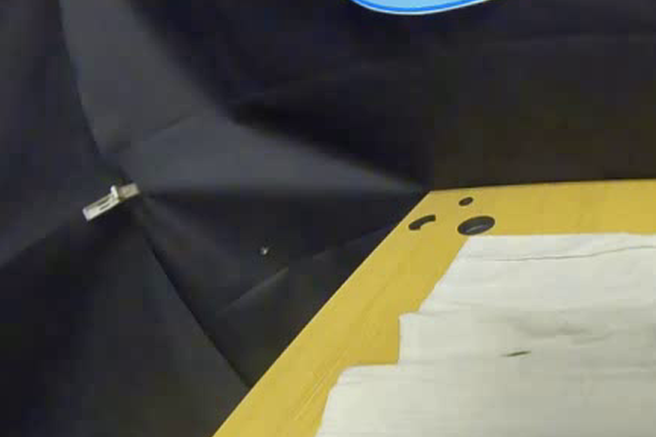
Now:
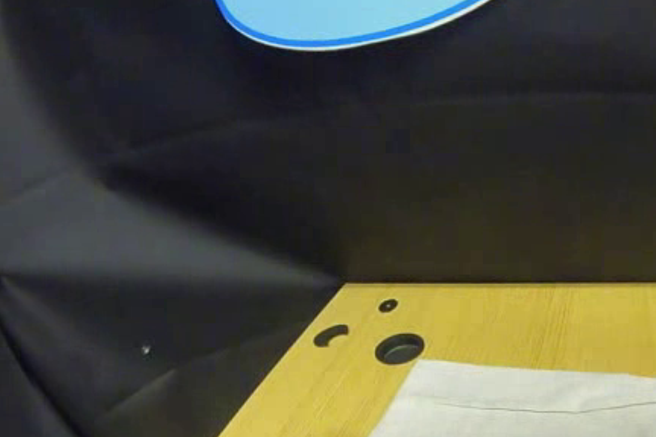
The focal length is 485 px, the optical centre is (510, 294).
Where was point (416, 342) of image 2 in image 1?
[489, 220]
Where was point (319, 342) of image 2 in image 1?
[413, 227]
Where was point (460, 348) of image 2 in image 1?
[518, 228]
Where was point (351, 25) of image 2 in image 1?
out of view
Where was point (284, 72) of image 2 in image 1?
[380, 28]
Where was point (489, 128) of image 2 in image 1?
[535, 64]
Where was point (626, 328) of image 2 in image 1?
[645, 208]
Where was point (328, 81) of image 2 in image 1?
[418, 33]
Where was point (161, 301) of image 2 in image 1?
[281, 209]
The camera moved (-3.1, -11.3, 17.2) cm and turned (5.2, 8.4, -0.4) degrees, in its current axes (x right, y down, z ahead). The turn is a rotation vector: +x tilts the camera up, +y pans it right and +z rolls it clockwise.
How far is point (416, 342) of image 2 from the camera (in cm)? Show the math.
Match in image 1: (489, 220)
Lens distortion: too large to triangulate
Depth ≈ 51.1 cm
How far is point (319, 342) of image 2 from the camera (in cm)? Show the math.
Match in image 1: (413, 227)
Lens distortion: too large to triangulate
Depth ≈ 52.9 cm
